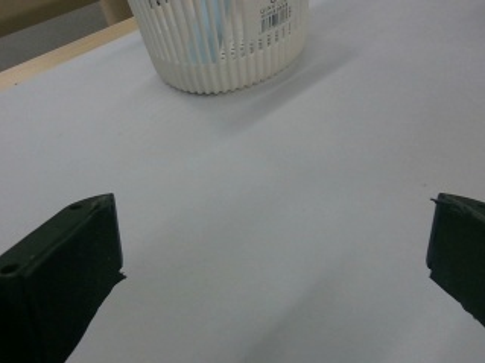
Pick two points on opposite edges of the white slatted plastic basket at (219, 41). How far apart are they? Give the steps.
Physical size ≈ 13.5 cm
Opposite edges: (146, 47), (303, 47)
Size in pixels = 303 - 146 = 157 px
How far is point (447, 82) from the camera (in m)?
0.27
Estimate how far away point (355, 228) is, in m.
0.19
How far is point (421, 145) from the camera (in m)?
0.22
